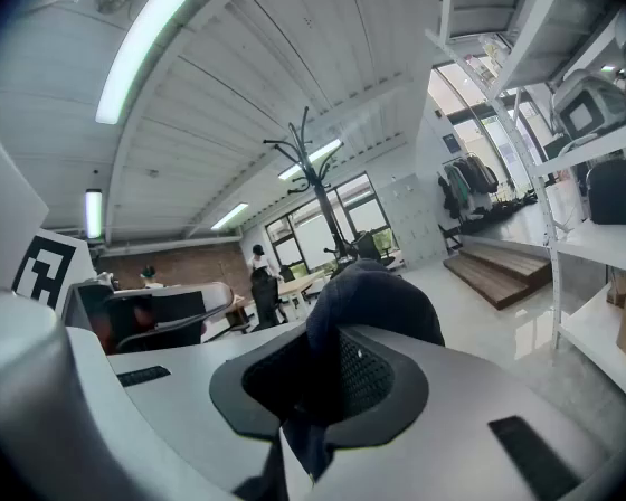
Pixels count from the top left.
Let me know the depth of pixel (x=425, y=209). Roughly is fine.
9ft.
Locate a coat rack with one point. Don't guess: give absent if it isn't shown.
(x=313, y=179)
